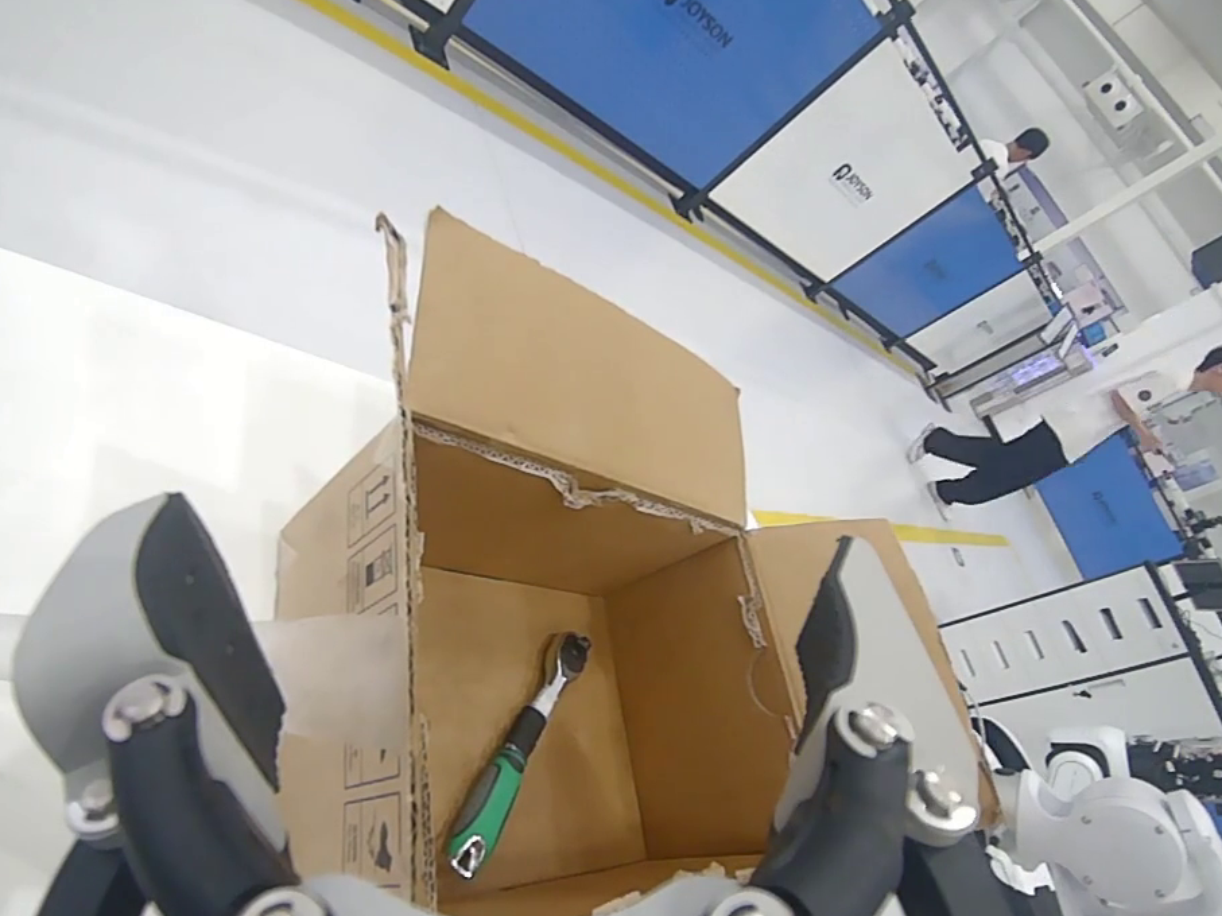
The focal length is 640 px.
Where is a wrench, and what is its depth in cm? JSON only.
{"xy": [519, 748], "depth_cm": 44.8}
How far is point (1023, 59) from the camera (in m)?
4.836
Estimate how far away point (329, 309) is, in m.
1.386
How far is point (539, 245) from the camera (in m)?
2.077
